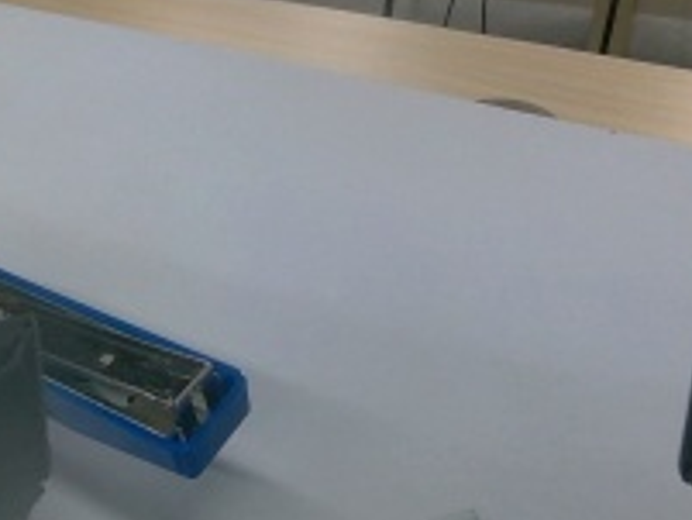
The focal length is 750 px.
> Verify: the surface at (556, 501) has smaller depth from the camera than the surface at (308, 149). Yes or no?
Yes.
> Give me the difference in range between the surface at (49, 74) and the surface at (287, 256), the first being farther. I need it in cm.
About 10.0 cm.
> Check whether the distance from the camera to the surface at (593, 118) exceeds 85 cm. Yes or no?
No.
> Which one is more distant from the lens: the surface at (414, 32) or the surface at (132, 191)?
The surface at (414, 32).
> What's the straight distance from the surface at (49, 74) over to the surface at (308, 149)? I need it in cm.
About 14.2 cm.
